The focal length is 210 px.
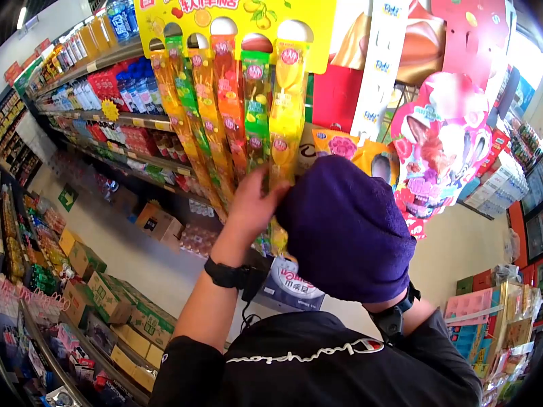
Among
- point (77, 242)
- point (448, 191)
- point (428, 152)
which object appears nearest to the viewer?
point (428, 152)

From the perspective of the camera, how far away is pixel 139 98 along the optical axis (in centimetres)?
55.5

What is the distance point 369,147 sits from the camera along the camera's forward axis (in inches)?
10.79

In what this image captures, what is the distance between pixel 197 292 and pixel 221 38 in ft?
1.24

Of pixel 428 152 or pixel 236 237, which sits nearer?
pixel 428 152

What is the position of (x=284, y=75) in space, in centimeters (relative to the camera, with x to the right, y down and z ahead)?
(1.6, -15.2, 21.4)

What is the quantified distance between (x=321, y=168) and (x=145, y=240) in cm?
149.8

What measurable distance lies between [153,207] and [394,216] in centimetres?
151.6

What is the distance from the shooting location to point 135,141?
0.88 metres

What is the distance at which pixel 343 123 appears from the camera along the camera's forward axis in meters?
0.29

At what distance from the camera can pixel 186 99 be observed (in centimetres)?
31.5

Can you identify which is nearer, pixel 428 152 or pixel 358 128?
pixel 428 152

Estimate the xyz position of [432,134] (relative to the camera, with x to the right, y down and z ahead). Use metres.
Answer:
(0.204, -0.084, 0.193)

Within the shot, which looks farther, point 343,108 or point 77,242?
point 77,242

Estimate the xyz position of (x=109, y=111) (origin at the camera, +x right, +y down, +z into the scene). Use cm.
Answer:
(-76.4, -42.8, 68.4)

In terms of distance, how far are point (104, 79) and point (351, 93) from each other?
3.006ft

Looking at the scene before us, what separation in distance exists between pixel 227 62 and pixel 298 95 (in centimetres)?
10.7

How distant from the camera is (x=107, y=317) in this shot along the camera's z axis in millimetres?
884

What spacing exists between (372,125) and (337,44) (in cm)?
11.8

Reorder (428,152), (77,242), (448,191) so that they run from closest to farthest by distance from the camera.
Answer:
(428,152)
(448,191)
(77,242)

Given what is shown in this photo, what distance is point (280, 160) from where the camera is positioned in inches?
12.65

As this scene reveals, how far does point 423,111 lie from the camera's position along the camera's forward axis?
18.6cm

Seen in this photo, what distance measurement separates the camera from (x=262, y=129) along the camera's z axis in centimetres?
32.3
